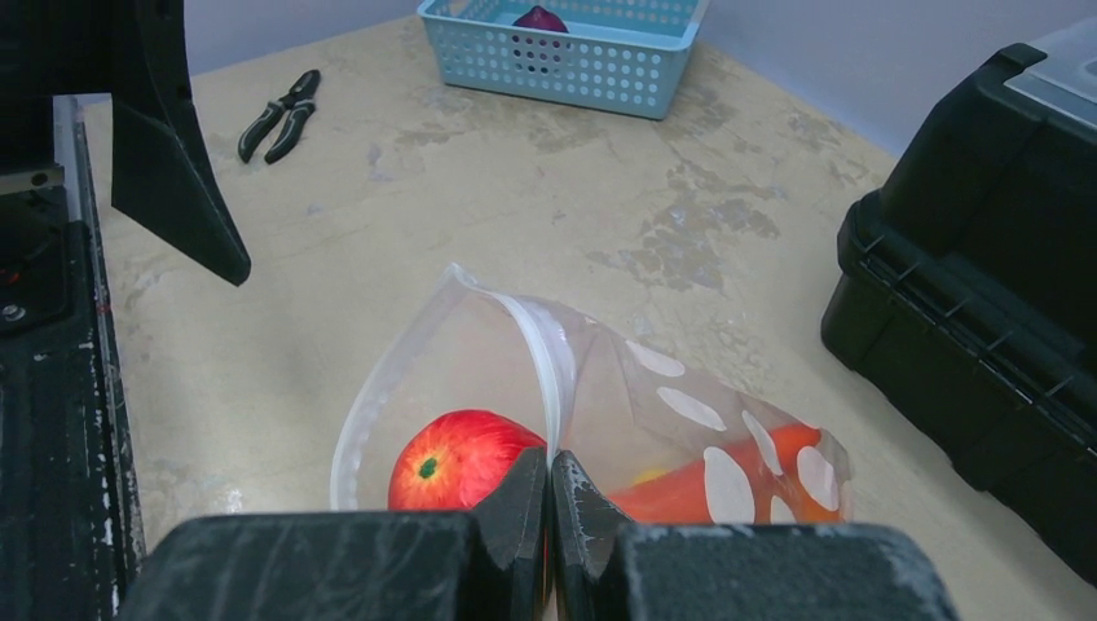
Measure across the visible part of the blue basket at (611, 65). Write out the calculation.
Physical size ≈ 27.7 cm
Edge pixels: (437, 59), (687, 59)
Apparent size = 687 − 437 = 250 px
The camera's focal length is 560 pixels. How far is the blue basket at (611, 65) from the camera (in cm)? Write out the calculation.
Depth = focal length × physical size ÷ apparent size = 560 × 27.7 ÷ 250 = 62.0 cm
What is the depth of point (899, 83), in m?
0.547
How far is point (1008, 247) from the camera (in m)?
0.272
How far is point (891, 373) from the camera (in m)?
0.371
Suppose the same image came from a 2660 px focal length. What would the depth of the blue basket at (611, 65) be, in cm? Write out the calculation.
Depth = focal length × physical size ÷ apparent size = 2660 × 27.7 ÷ 250 = 294.7 cm
